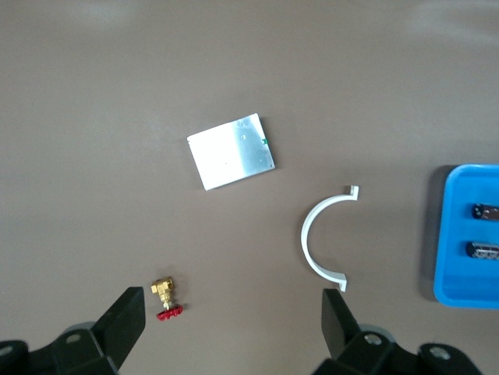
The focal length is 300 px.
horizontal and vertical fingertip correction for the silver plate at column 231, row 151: 1.0 inches to the left, then 3.8 inches up.
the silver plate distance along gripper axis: 14.7 inches.
